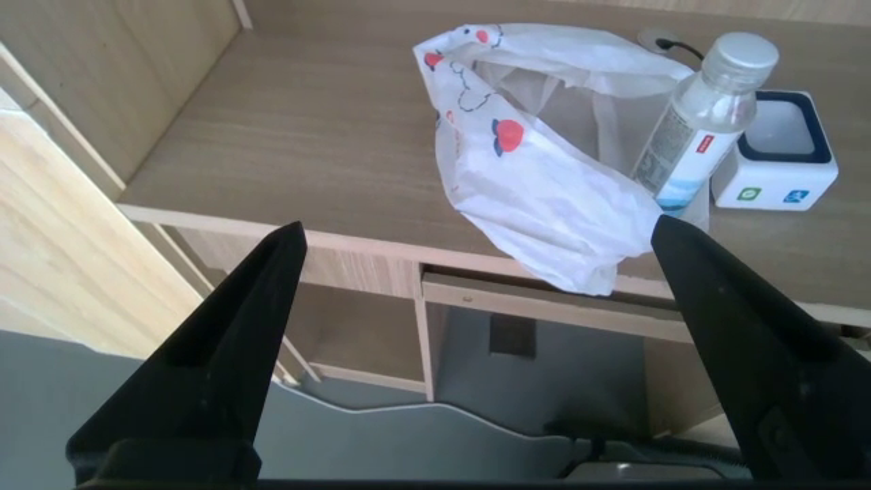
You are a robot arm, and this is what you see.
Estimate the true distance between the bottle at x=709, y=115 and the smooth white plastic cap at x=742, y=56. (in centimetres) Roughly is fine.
4
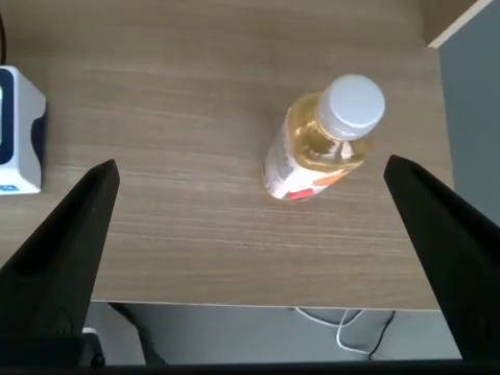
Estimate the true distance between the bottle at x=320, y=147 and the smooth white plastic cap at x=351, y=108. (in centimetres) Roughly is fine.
4
